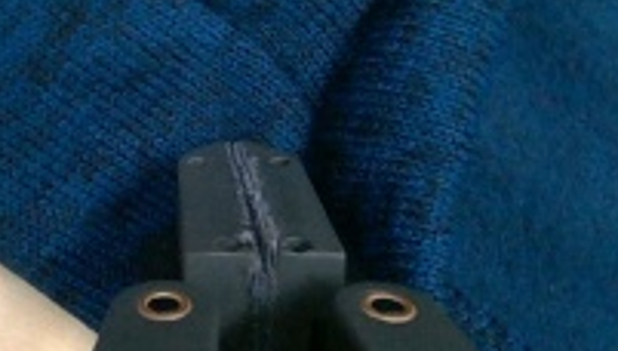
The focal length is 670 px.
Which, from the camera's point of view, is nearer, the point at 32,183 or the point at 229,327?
the point at 229,327

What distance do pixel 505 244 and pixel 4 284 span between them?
3.86 inches

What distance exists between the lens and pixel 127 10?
0.12m

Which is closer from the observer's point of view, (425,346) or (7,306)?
(425,346)

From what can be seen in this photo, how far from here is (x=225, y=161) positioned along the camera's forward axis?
0.10m

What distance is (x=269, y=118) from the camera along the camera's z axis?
0.12m

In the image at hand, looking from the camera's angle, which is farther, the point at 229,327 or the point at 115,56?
the point at 115,56

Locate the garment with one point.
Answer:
(475, 20)

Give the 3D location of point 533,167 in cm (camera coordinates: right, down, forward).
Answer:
(4.5, -0.2, 15.0)

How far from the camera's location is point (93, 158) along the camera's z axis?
9.9cm

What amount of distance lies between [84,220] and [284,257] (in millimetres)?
34

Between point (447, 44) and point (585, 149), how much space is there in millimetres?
50

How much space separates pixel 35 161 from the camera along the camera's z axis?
0.358 feet

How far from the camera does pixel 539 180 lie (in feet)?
0.49

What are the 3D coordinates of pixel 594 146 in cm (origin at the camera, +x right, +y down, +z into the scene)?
(6.0, -0.6, 15.7)

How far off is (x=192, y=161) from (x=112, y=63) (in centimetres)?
3.2

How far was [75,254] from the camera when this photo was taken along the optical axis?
0.318 ft

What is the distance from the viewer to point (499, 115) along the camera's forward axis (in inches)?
5.97
